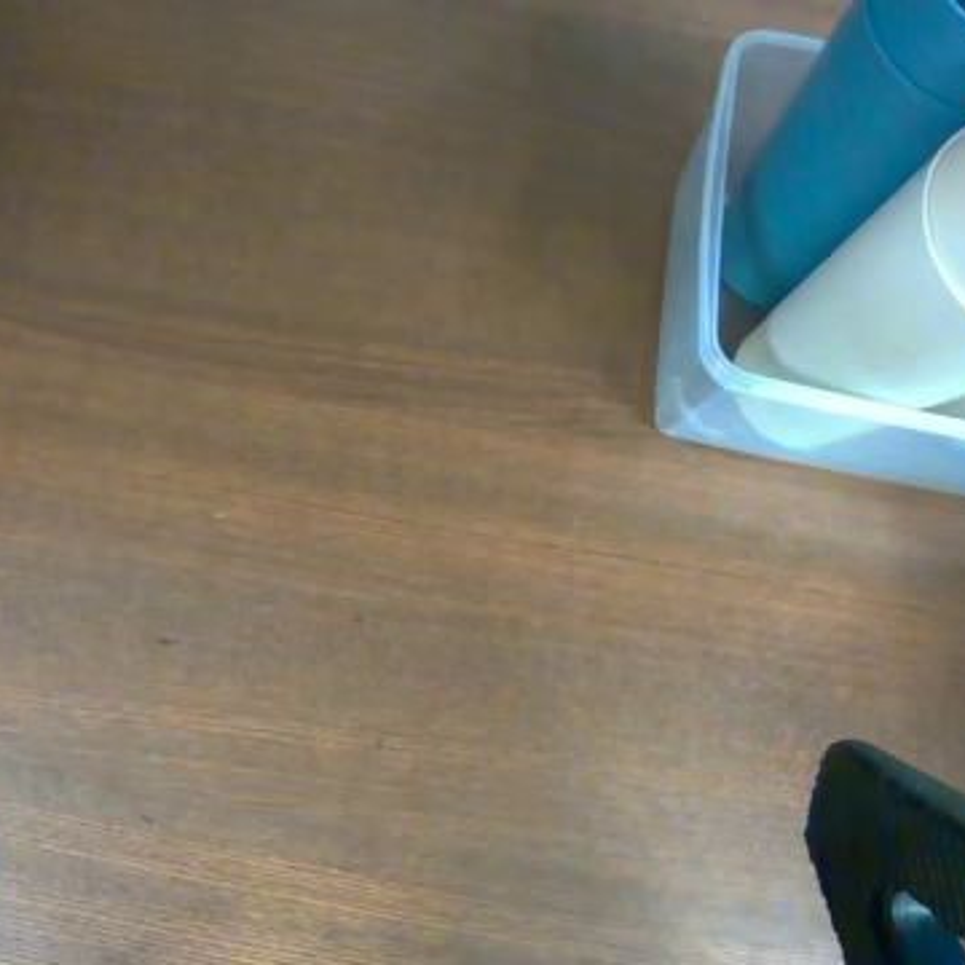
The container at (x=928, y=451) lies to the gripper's right.
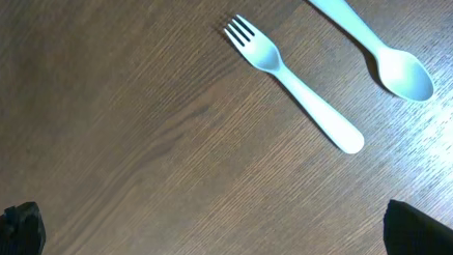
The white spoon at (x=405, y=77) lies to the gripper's right.
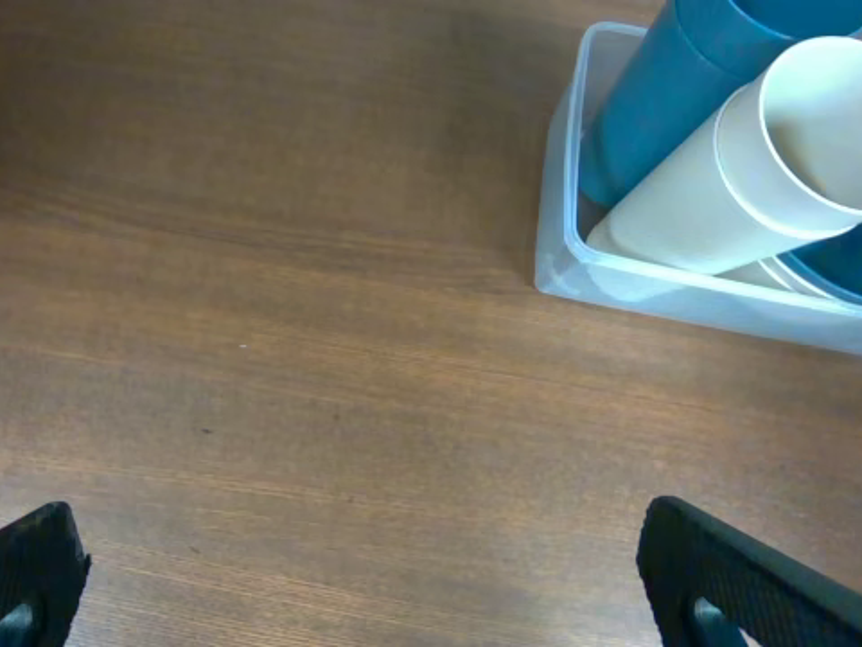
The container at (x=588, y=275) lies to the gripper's right.
